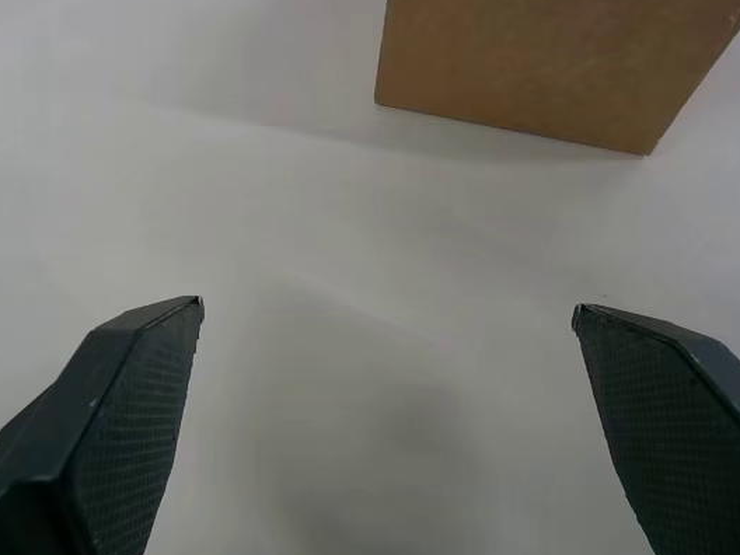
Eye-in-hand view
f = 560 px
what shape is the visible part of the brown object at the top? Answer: It's a four-sided shape with straight edges and a slanted right side, cut off by the frame.
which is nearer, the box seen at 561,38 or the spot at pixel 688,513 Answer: spot at pixel 688,513
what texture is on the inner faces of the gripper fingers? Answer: fine grid of small ridges
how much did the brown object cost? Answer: Can't tell its price from the photo.
